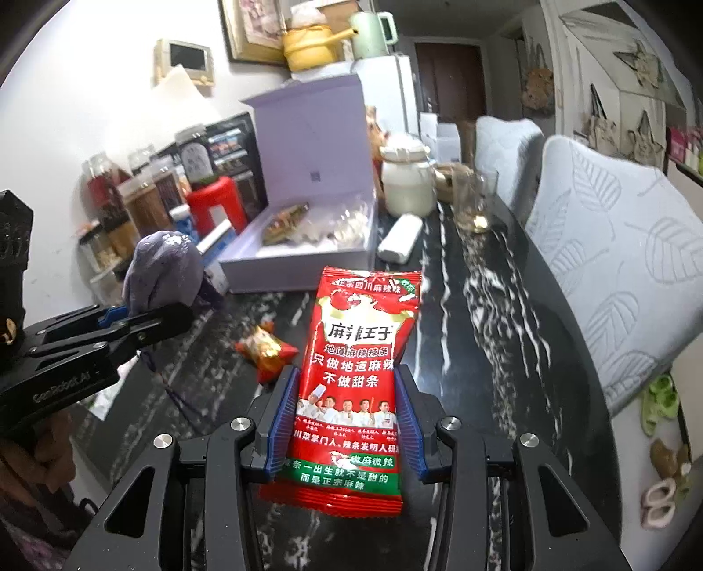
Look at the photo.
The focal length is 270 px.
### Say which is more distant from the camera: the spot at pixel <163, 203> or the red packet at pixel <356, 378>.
the spot at pixel <163, 203>

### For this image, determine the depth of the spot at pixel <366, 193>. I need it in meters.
~0.489 m

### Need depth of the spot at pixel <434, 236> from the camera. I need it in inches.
~17.4 in

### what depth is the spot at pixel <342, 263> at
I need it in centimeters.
~34.1 cm

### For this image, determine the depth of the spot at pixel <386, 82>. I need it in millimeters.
~829 mm

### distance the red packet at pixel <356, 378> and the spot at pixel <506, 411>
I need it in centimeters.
~17.4 cm

